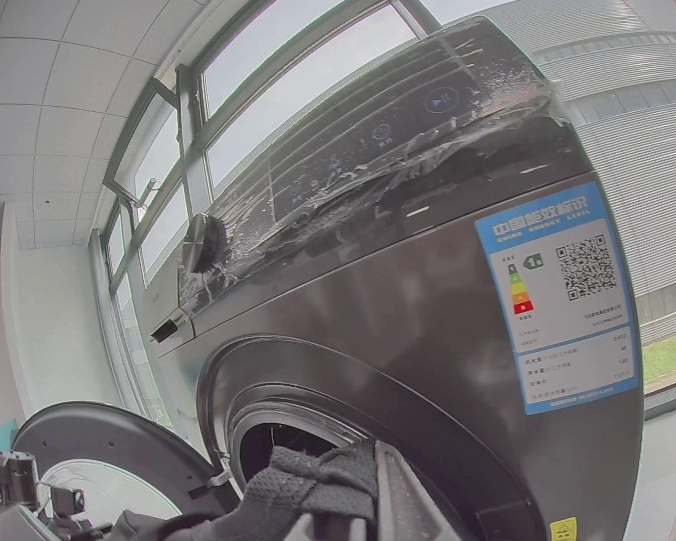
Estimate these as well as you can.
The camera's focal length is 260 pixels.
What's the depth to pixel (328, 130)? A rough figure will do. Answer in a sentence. The camera is 16 cm from pixel (328, 130).
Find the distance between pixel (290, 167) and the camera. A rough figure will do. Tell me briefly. Around 18 cm.
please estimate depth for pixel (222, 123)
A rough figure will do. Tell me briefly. Maybe 144 cm.
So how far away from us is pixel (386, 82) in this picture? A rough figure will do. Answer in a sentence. Pixel (386, 82) sits about 14 cm away.
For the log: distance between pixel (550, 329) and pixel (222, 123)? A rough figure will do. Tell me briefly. Best guess: 183 cm.
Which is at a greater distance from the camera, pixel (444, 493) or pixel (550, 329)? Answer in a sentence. The farther one is pixel (444, 493).
